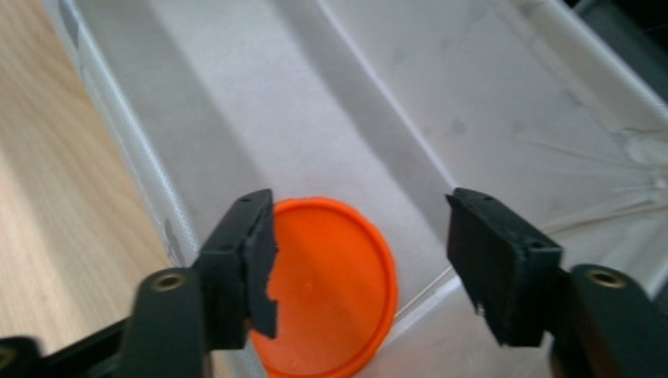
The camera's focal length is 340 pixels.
1. At what distance from the camera does the point at <126, 298> appear in metres?
0.261
2. Check whether the point at <396, 243> lies at a greater depth than the point at <73, 334>. (Y/N)
Y.
3. Is the point at <148, 63> at a shallower depth than the orange round lid-like disc at <331, 290>? (Y/N)
N.
4. How distant is the orange round lid-like disc at <331, 290> from the point at <126, 298> in metres?
0.161
